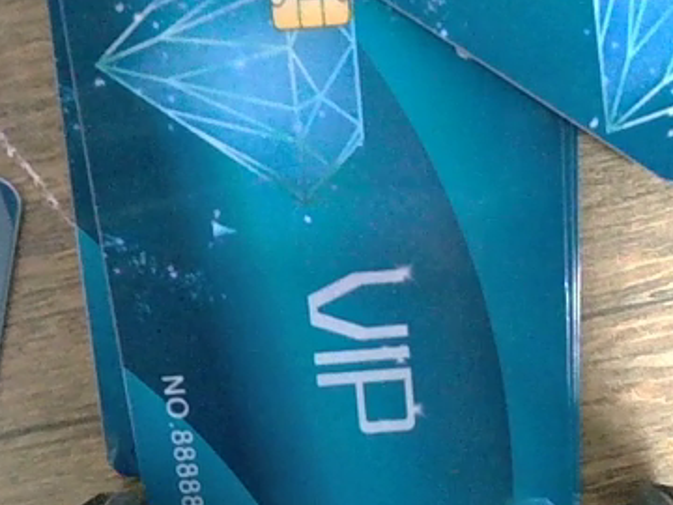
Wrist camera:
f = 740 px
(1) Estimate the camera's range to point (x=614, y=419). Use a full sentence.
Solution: Point (x=614, y=419) lies at roughly 9.1cm from the camera.
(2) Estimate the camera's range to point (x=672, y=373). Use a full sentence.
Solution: Point (x=672, y=373) lies at roughly 8.9cm from the camera.
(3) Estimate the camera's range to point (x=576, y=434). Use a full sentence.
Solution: Point (x=576, y=434) lies at roughly 8.9cm from the camera.
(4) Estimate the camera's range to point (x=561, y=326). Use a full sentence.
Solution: Point (x=561, y=326) lies at roughly 8.6cm from the camera.
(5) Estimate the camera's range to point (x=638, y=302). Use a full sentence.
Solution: Point (x=638, y=302) lies at roughly 8.8cm from the camera.
